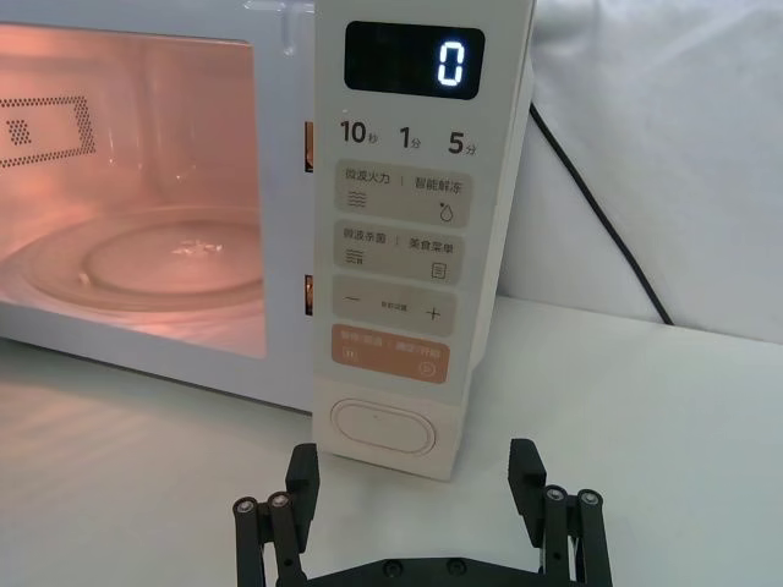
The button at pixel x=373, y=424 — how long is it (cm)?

5.5

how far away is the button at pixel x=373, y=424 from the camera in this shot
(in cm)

25.3

